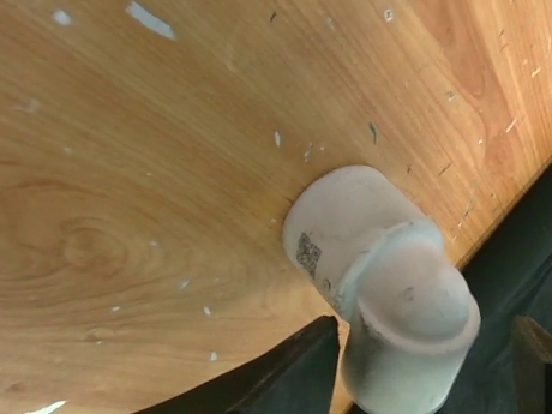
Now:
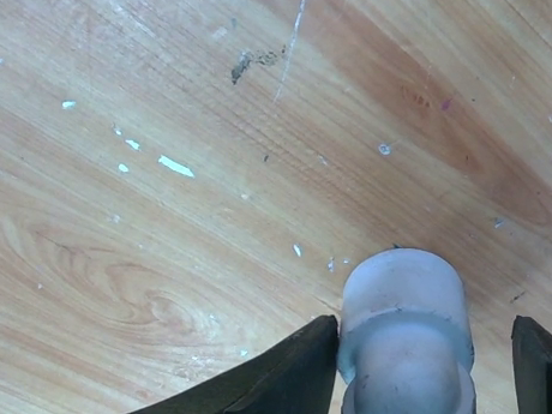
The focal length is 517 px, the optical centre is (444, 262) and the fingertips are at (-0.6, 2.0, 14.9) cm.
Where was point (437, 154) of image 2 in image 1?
[428, 24]
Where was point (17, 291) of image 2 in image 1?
out of view
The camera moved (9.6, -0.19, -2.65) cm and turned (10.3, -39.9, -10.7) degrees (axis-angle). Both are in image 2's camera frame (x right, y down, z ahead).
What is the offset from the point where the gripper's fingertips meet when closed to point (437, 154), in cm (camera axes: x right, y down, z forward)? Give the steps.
Match in image 1: (428, 24)
Lens distortion: small
Corrected for the turn = (428, 24) rotated by (-10.3, 39.9, 10.7) degrees = (886, 121)
Disparity in x = 886 - 437 = 449 px
Pixels from centre = 886 - 444 = 442 px
Depth = (focal length · move right - pixels from centre · move ahead) / disparity = (517 · 9.6 - 442 · (-2.65)) / 449 = (4963.2 - (-1171.3)) / 449 = 6134.5 / 449 = 13.7 cm
Right of the camera = (x - centre x) · depth / focal length = (437 - 444) · 13.7 / 517 = -0.2 cm
Down from the camera = (y - centre y) · depth / focal length = (154 - 262) · 13.7 / 517 = -2.9 cm
From the fingertips = (right, down, depth) - fingertips = (-0.2, -2.9, 13.7) - (-0.6, 2.0, 14.9) = (0.4, -4.9, -1.2) cm
Between the fingers? no
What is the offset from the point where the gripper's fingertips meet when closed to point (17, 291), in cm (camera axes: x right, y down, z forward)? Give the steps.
Match in image 1: out of view, so can't triangulate
Depth by eye ≈ 14.9 cm
Right of the camera ≈ -12.5 cm
Down from the camera ≈ 0.8 cm
From the fingertips = (right, down, depth) - fingertips = (-12.5, 0.8, 14.9) - (-0.6, 2.0, 14.9) = (-11.9, -1.2, 0.0) cm
Between the fingers? no
